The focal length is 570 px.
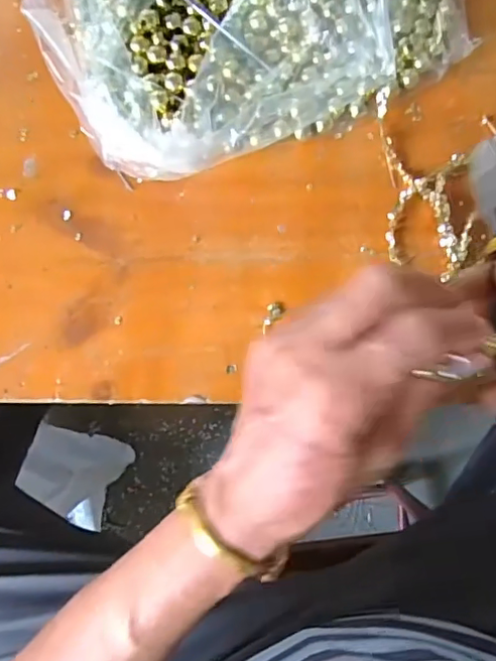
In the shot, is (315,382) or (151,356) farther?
(151,356)

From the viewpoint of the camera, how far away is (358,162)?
0.36 meters

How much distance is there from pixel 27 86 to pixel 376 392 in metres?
0.33

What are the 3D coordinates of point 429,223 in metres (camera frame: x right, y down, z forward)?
(0.114, -0.067, 0.349)

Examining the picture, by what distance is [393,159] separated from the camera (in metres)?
0.35

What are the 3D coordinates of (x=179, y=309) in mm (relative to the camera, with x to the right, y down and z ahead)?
(-42, -13, 356)

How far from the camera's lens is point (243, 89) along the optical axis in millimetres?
363

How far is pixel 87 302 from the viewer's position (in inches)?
14.36

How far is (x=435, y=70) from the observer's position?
35.0 centimetres

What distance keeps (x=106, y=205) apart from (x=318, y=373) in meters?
0.23

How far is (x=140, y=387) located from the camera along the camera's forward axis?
354 millimetres

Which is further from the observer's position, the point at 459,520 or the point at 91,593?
the point at 459,520

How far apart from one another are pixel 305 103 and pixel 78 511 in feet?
2.10

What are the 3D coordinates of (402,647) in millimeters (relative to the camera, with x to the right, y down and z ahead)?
(92, 187, 337)

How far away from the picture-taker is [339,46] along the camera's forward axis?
353 millimetres

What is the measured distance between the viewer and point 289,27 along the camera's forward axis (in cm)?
35.8

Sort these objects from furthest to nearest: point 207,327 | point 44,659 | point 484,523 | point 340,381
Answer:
point 484,523
point 207,327
point 44,659
point 340,381

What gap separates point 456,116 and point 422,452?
2.044 ft

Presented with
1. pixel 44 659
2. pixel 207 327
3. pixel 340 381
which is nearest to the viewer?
pixel 340 381

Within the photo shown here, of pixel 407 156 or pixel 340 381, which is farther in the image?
pixel 407 156

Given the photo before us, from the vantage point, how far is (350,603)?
428 mm

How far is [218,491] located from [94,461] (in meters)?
0.66

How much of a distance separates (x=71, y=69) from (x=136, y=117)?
0.155 ft
